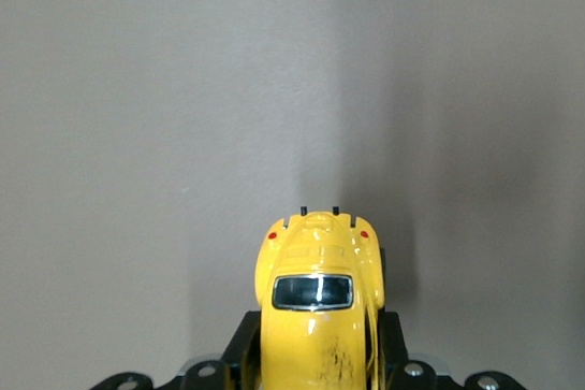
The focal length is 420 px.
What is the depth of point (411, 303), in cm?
27.5
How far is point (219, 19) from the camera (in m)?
0.251
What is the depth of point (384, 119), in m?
0.259
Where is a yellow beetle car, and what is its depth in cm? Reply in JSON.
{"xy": [318, 269], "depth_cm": 13.6}
